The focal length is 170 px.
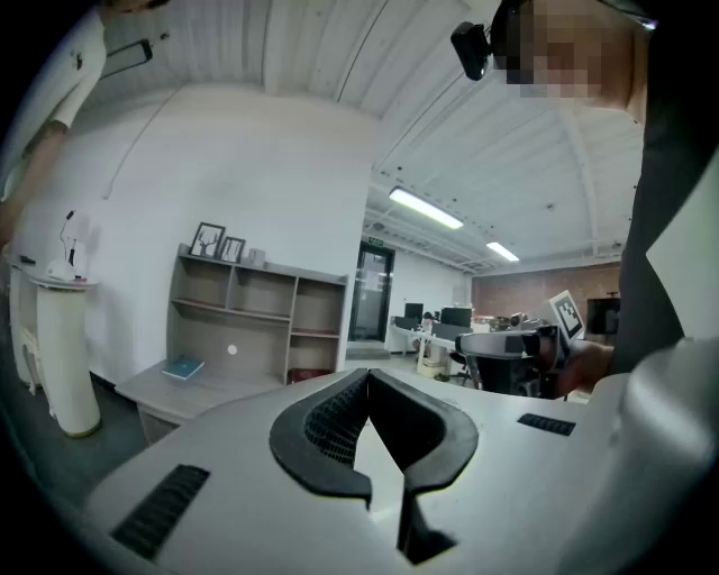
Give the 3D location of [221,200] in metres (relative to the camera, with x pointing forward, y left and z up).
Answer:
(0.746, 0.809, 0.502)

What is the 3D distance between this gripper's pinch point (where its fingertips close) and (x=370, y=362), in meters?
3.620

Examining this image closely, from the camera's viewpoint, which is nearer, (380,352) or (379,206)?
(379,206)

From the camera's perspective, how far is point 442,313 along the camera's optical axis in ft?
9.265

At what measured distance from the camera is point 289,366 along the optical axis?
85.5 centimetres

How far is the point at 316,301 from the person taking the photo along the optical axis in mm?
941

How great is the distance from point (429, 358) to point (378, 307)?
5.348 feet

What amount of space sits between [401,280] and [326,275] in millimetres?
3461

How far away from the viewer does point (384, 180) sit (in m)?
2.069

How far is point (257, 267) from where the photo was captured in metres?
0.723

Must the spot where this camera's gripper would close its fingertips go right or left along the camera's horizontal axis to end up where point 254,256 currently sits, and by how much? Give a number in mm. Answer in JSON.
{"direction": "left", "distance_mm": 530}

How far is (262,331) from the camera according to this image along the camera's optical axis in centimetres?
81.5

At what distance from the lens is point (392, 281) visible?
13.462ft

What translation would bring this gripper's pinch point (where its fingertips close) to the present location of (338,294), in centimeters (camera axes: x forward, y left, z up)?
(88.2, 15.0, 1.0)

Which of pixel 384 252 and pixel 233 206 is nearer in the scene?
pixel 233 206

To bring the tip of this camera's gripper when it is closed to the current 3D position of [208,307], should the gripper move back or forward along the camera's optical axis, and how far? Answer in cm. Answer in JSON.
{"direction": "forward", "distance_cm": 49.8}

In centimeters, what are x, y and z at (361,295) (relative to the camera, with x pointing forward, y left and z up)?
(384.0, 3.5, -19.3)

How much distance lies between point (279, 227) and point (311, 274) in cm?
33.3

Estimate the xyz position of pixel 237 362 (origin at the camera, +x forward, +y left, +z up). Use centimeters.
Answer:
(74.8, 67.2, -40.3)

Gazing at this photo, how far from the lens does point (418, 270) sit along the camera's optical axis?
14.537 ft

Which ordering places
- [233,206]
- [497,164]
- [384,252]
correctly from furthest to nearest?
[384,252] > [497,164] > [233,206]

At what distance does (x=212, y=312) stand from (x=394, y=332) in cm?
389.5

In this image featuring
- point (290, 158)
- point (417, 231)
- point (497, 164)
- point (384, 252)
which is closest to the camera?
point (290, 158)

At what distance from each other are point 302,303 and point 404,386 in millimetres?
900

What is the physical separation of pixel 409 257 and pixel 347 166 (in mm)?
3535

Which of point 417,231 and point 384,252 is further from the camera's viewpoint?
point 384,252

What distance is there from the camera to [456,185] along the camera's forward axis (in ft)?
6.396
